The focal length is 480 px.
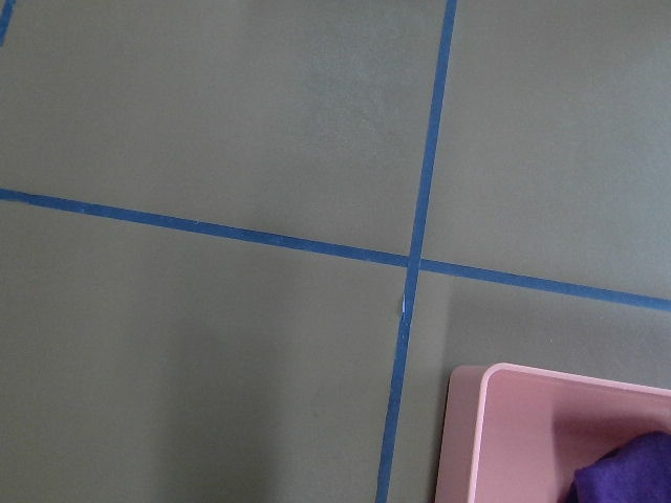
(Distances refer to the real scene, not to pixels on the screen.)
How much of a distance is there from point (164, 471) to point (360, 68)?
1.249 feet

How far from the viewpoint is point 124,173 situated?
0.418 metres

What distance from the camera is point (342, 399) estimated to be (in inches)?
15.71

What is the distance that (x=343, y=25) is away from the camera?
1.474ft

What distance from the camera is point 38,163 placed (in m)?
0.416

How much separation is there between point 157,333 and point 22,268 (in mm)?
126

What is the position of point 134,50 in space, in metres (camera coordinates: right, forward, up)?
(-0.182, 0.435, 0.179)

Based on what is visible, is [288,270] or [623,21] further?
[623,21]

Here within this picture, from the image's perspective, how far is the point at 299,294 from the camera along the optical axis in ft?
1.345

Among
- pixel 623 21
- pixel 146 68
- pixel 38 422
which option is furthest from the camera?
pixel 623 21

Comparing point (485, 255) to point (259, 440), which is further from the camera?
point (485, 255)

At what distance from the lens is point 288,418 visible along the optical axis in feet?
1.295

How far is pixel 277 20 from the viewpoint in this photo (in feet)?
1.466

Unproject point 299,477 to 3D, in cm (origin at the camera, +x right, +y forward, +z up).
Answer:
(-3.0, 38.8, -18.2)

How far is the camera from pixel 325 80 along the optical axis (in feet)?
1.443

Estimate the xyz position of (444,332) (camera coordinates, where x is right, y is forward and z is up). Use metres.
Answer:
(0.091, 0.411, -0.070)

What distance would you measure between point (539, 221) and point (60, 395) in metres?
0.428

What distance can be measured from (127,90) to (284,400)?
0.993 ft

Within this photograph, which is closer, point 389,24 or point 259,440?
point 259,440

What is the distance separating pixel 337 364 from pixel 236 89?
25.7cm

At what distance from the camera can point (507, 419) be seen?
401mm

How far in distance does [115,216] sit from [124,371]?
130 mm

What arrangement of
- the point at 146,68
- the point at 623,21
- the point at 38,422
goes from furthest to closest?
1. the point at 623,21
2. the point at 146,68
3. the point at 38,422
